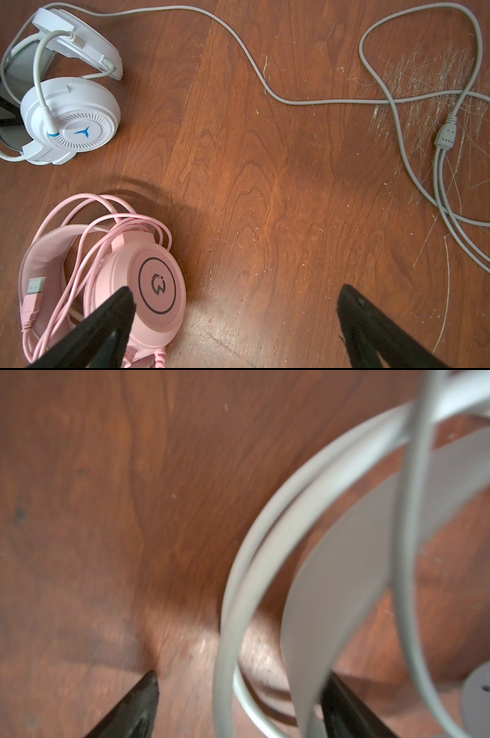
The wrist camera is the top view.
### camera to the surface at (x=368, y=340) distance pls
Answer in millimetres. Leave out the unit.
82

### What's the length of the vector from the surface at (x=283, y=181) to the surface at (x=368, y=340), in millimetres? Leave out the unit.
186

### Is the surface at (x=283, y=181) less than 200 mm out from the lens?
No.

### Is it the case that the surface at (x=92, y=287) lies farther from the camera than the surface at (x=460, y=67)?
No.

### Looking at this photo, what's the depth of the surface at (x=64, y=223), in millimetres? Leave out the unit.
282

